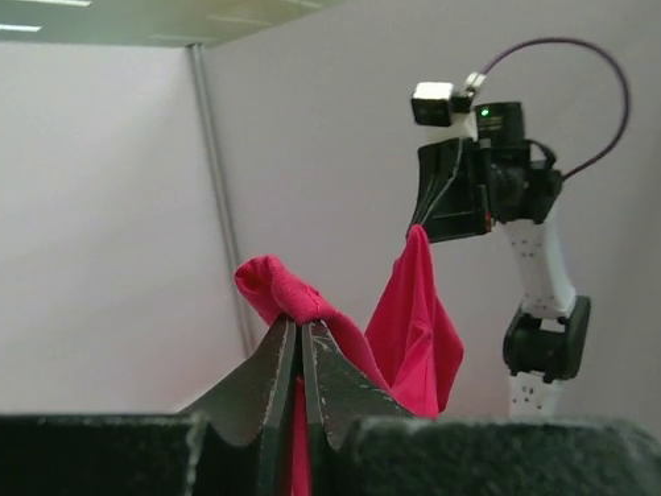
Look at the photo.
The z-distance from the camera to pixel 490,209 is 52cm.
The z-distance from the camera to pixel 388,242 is 107cm.
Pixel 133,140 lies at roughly 107cm from the camera.
